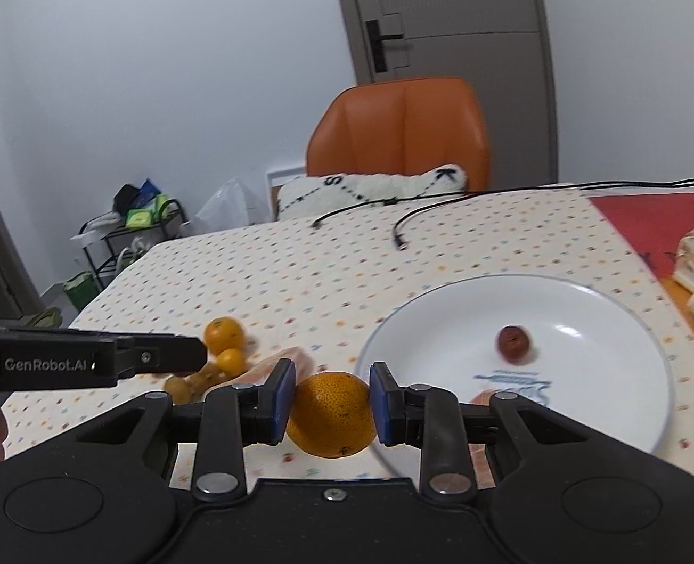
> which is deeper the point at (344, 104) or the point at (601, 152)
the point at (601, 152)
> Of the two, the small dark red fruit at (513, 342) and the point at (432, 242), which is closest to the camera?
the small dark red fruit at (513, 342)
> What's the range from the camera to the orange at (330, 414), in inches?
about 4.8 inches
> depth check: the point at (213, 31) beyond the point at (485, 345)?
yep
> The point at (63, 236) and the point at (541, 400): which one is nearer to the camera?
the point at (541, 400)
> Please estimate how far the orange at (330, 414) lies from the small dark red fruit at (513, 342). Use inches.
about 7.4 inches
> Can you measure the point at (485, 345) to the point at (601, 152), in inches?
about 51.7 inches
